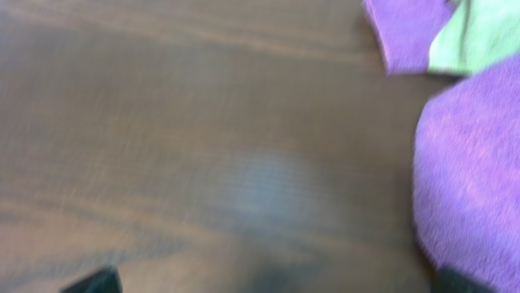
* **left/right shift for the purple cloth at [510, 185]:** 160 mm to the right.
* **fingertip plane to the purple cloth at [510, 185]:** 120 mm.
